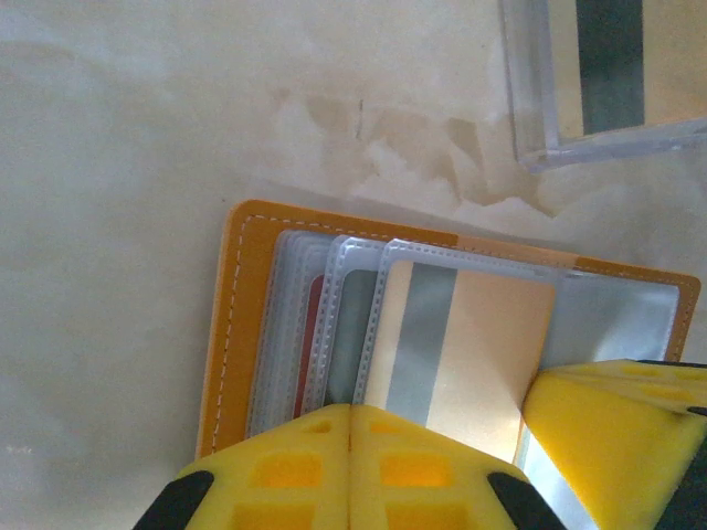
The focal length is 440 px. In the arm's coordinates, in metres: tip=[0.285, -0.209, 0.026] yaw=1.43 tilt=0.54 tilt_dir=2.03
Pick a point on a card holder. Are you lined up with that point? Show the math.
Card holder: at (235, 287)
Where the gripper would land: (324, 400)
Error right in the picture ≈ -0.021 m
Error up in the picture ≈ 0.031 m
Picture right, in the arm's axes = (cos(yaw), sin(yaw)) = (cos(1.43), sin(1.43)) = (0.140, 0.990)
Picture up, in the arm's axes = (-sin(yaw), cos(yaw)) = (-0.990, 0.140)
Move = error right * picture right + error up * picture up = -0.021 * (0.140, 0.990) + 0.031 * (-0.990, 0.140) = (-0.034, -0.016) m
New position = tip + move = (0.285, -0.209) + (-0.034, -0.016) = (0.251, -0.225) m
Distance to move = sqrt((-0.034)^2 + (-0.016)^2) = 0.038 m
Lined up (within 0.02 m)? 0.038 >= 0.02, so no
